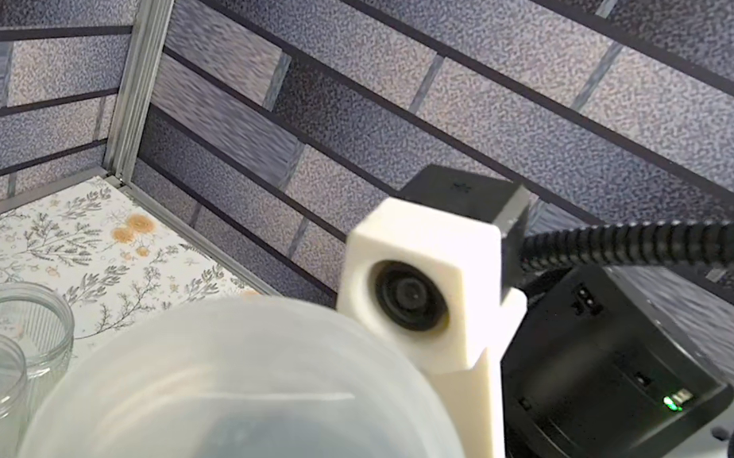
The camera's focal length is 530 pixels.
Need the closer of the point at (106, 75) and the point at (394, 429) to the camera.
point at (394, 429)

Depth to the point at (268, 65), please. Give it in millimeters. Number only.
714

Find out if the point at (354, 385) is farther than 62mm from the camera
Yep

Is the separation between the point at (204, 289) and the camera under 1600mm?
Yep

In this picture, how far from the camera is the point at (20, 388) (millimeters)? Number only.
275

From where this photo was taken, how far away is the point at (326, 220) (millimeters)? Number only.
765

